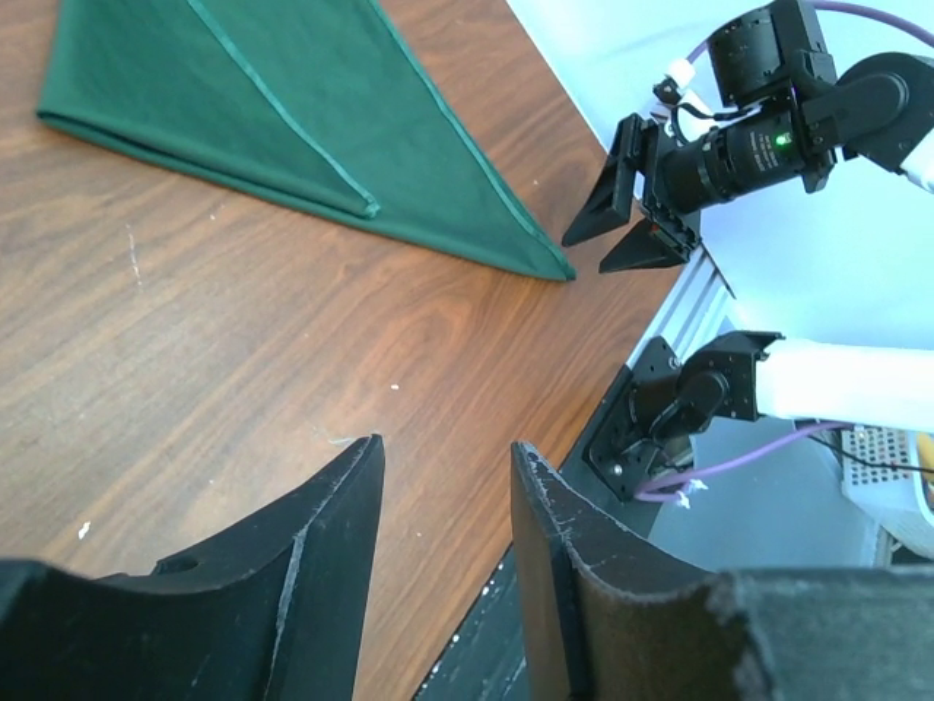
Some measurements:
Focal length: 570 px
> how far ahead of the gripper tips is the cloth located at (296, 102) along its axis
14.5 in
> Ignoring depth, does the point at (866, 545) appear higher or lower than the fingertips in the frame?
lower
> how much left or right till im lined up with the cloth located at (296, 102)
5.2 in left
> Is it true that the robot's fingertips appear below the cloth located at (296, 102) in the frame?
yes
